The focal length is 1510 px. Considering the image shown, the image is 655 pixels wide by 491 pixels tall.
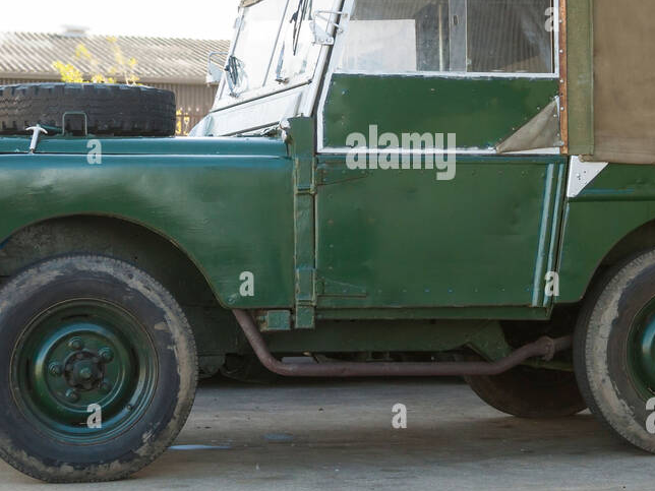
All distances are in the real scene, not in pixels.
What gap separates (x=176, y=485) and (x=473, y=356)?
1634mm

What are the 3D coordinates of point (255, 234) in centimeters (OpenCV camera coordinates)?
(-29, -5, 616)

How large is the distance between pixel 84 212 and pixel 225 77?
189 cm

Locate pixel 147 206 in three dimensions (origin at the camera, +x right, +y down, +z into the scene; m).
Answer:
(-0.71, -0.15, 6.07)

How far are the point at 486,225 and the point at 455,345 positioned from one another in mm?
580

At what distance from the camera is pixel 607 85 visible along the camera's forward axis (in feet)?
21.5

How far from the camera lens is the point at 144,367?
6107 mm

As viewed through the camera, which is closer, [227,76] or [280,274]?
[280,274]

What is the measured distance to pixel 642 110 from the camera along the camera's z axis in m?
6.59

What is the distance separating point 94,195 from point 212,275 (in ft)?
1.86

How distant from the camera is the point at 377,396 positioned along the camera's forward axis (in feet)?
29.4

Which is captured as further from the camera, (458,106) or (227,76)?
(227,76)

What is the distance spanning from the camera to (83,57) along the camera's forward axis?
4343 centimetres

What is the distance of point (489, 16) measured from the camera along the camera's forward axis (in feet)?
21.3

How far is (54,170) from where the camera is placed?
6.01 meters

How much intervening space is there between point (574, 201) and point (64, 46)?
40.0 m

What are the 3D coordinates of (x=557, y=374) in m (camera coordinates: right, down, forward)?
(1.19, 0.67, 7.77)

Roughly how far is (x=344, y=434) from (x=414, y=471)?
1134 millimetres

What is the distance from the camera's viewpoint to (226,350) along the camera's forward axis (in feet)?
21.3

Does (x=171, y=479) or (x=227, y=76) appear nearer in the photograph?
(x=171, y=479)

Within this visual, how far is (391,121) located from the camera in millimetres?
6314
